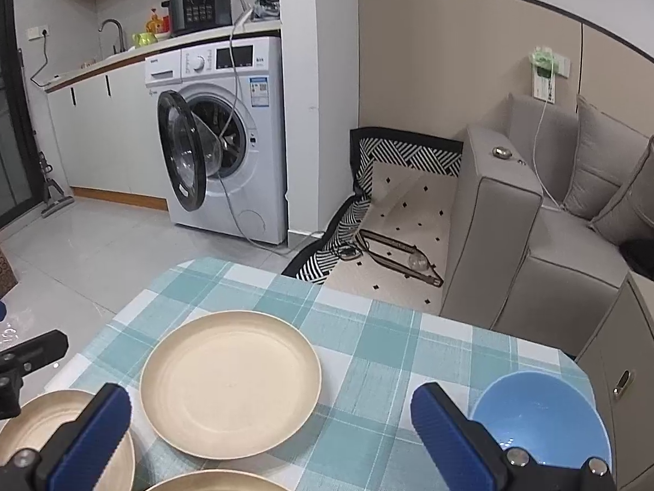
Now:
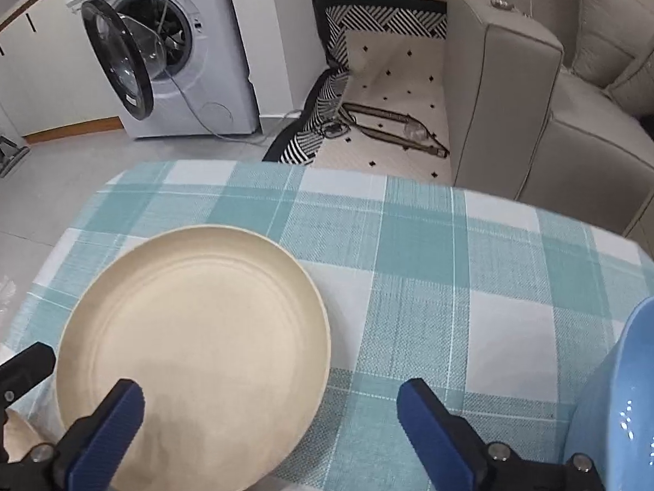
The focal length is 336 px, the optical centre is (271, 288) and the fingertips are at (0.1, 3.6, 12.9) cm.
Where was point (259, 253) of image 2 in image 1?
[285, 333]
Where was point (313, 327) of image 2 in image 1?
[312, 379]
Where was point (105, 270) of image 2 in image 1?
[181, 326]
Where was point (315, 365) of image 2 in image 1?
[309, 400]
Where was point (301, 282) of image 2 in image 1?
[309, 353]
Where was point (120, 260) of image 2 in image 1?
[194, 321]
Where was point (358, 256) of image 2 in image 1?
[344, 346]
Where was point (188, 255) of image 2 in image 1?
[241, 328]
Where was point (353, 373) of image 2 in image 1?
[331, 407]
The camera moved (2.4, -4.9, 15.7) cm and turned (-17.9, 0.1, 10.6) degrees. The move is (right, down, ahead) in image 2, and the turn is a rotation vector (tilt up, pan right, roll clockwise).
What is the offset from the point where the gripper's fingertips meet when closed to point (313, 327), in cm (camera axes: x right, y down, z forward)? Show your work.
In image 1: (312, 379)
Lens distortion: small
With the camera's turn undone = (312, 379) rotated by (17.9, -0.1, -10.6) degrees = (316, 264)
Disparity in y = 264 - 327 = -63 px
Pixels from centre = 264 - 288 = -24 px
Depth = (focal length * move down - pixels from centre * move ahead) / disparity = (336 * (-4.9) - (-24) * 15.7) / (-63) = (-1646.4 - (-376.8)) / (-63) = -1269.6 / (-63) = 20.2 cm
Right of the camera = (x - centre x) * depth / focal length = (313 - 271) * 20.2 / 336 = 2.5 cm
Down from the camera = (y - centre y) * depth / focal length = (327 - 288) * 20.2 / 336 = 2.3 cm
From the fingertips = (right, down, depth) - fingertips = (2.5, 2.3, 20.2) - (0.1, 3.6, 12.9) = (2.4, -1.3, 7.3) cm
Is that point where the fingertips would close? no
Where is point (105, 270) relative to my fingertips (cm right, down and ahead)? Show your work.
In image 1: (181, 326)
Lens distortion: too large to triangulate
Depth by eye ≈ 25.0 cm
Right of the camera ≈ -13.5 cm
Down from the camera ≈ -1.4 cm
From the fingertips = (right, down, depth) - fingertips = (-13.5, -1.4, 25.0) - (0.1, 3.6, 12.9) = (-13.6, -5.0, 12.1) cm
Is that point where the fingertips would close? no
